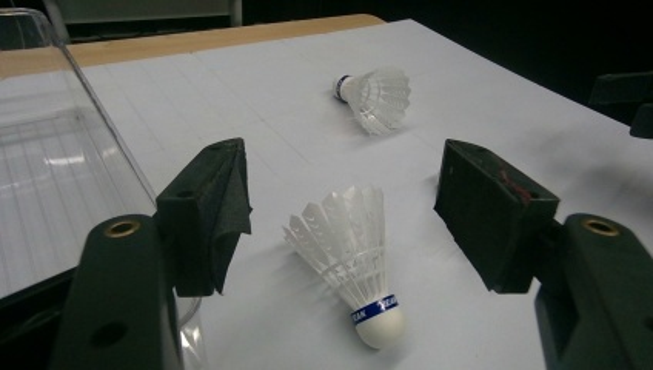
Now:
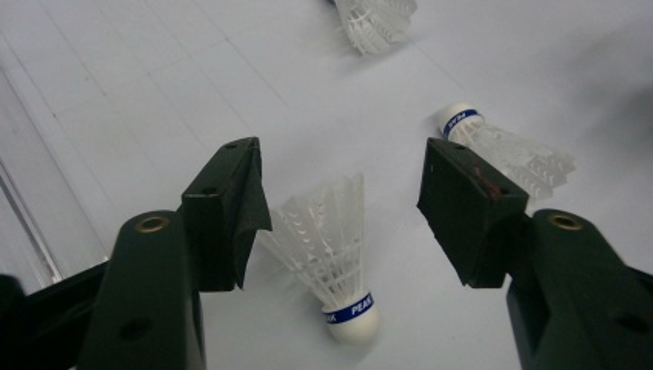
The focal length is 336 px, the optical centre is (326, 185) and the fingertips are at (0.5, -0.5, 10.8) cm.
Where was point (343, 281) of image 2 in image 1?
[367, 280]
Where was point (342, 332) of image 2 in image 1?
[370, 329]
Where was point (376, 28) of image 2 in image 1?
[378, 119]
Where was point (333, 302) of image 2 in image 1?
[358, 303]
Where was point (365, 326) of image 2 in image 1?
[391, 323]
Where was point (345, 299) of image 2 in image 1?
[370, 299]
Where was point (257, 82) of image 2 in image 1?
[286, 148]
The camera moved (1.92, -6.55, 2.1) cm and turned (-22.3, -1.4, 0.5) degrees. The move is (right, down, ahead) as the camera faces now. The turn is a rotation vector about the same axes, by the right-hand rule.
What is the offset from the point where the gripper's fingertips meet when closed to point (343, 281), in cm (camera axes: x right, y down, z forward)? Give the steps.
In image 1: (367, 280)
Lens distortion: small
Without the rotation = (367, 280) rotated by (22.3, 1.4, -0.5) degrees = (374, 146)
Shift in y = 146 − 281 = -135 px
Pixels from centre = 146 − 185 = -39 px
Depth = (focal length × move down − pixels from centre × move ahead) ÷ shift = (336 × (-6.55) − (-39) × 2.1) ÷ (-135) = (-2200.8 − (-81.9)) ÷ (-135) = -2118.9 ÷ (-135) = 15.7 cm
Right of the camera = (x − centre x) × depth ÷ focal length = (343 − 326) × 15.7 ÷ 336 = 0.8 cm
Down from the camera = (y − centre y) × depth ÷ focal length = (281 − 185) × 15.7 ÷ 336 = 4.5 cm
From the fingertips = (right, down, depth) − fingertips = (0.8, 4.5, 15.7) − (0.5, -0.5, 10.8) = (0.3, 5.0, 4.9) cm
If I closed now, would that point be between the fingertips? no
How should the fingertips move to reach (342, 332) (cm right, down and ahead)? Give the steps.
In image 1: (370, 329)
Lens distortion: small
Without the rotation = (370, 329) rotated by (22.3, 1.4, -0.5) degrees = (375, 190)
Shift in y = 190 − 332 = -142 px
Pixels from centre = 190 − 185 = 5 px
Depth = (focal length × move down − pixels from centre × move ahead) ÷ shift = (336 × (-6.55) − 5 × 2.1) ÷ (-142) = (-2200.8 − 10.5) ÷ (-142) = -2211.3 ÷ (-142) = 15.6 cm
Right of the camera = (x − centre x) × depth ÷ focal length = (342 − 326) × 15.6 ÷ 336 = 0.7 cm
Down from the camera = (y − centre y) × depth ÷ focal length = (332 − 185) × 15.6 ÷ 336 = 6.8 cm
From the fingertips = (right, down, depth) − fingertips = (0.7, 6.8, 15.6) − (0.5, -0.5, 10.8) = (0.2, 7.3, 4.8) cm
If I closed now, would that point be between the fingertips? no
